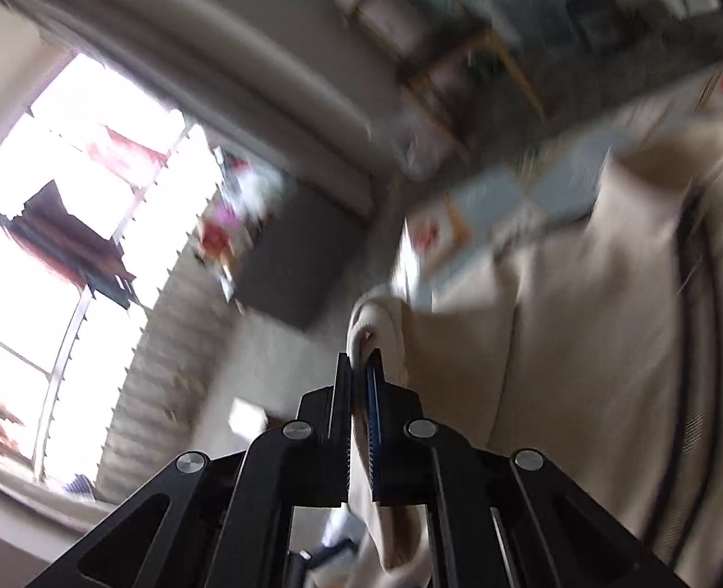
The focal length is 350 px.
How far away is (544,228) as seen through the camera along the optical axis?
31.4cm

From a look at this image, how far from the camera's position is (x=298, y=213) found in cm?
133.8

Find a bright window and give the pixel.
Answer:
(51,273)

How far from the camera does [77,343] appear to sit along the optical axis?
172.8 centimetres

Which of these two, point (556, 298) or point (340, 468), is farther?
point (556, 298)

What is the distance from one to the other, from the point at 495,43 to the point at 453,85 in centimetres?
58.4

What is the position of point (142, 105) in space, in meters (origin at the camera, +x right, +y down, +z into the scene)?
(-1.371, -1.162, 1.594)

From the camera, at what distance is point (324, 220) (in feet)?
4.598

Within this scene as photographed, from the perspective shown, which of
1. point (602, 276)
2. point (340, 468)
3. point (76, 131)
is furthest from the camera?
point (76, 131)

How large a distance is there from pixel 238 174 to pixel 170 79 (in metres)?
0.538

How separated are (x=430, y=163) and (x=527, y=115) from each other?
44.9 cm

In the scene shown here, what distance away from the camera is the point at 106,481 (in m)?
1.814

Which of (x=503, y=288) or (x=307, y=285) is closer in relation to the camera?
(x=503, y=288)

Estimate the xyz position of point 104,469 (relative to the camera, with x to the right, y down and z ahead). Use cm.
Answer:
(-192.8, 136.2, 181.2)

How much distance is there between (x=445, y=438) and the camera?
75 mm

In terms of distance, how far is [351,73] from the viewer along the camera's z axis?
130.0 centimetres

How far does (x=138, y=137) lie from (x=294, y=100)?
111.1 cm

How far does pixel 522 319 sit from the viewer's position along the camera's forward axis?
29.5cm
